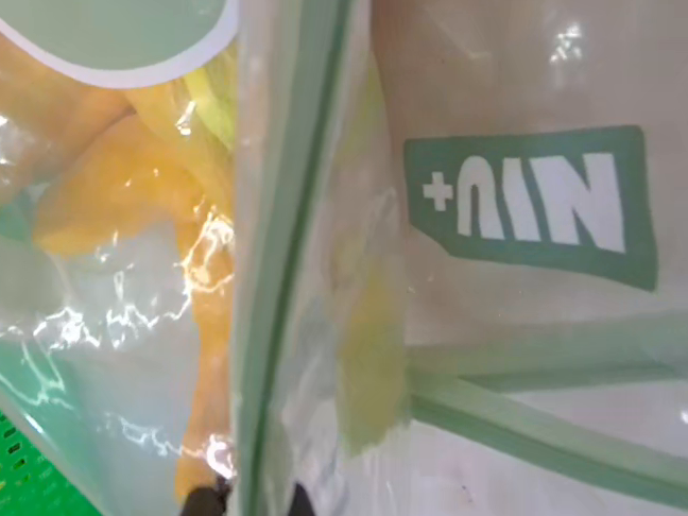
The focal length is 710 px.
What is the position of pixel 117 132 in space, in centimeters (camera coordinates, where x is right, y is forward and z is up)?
(-5.0, 14.8, 2.6)

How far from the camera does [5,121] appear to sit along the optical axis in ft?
0.485

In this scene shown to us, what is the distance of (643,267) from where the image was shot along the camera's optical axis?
161mm

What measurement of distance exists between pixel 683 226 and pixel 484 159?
43mm

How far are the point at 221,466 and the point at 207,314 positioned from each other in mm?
29

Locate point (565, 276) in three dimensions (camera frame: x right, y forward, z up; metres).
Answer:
(0.048, 0.173, -0.002)

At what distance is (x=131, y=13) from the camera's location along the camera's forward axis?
0.390 ft

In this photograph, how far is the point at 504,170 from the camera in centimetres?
16.7

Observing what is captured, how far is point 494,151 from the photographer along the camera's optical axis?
173 millimetres

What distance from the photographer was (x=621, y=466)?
18.3cm

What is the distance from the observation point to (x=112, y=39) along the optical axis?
122 mm

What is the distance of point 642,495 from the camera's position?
182mm

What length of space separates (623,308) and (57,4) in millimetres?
131

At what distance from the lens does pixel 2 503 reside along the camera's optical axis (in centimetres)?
33.5

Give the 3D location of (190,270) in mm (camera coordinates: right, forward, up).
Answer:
(-35, 158, -2)

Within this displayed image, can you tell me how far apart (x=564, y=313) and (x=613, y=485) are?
0.039 metres
